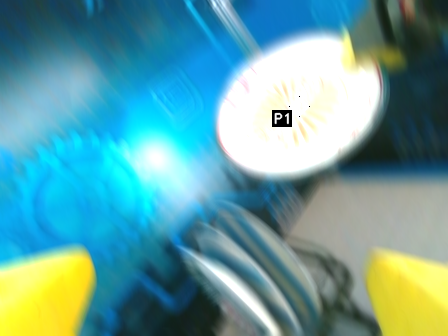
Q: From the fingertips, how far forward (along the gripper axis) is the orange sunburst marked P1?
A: I'd say 9.9 inches.
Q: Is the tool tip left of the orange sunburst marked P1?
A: yes
